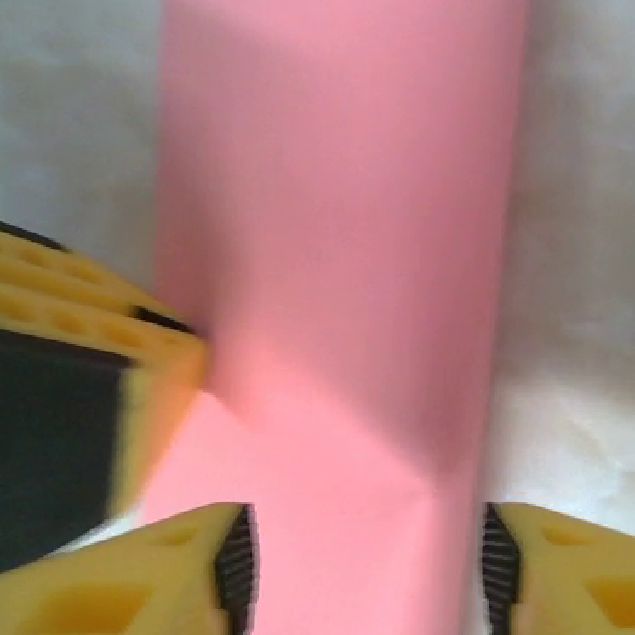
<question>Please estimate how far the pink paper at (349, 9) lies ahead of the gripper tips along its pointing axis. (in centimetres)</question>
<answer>7.6</answer>
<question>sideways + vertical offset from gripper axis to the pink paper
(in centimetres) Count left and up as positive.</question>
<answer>0.4, 6.3</answer>
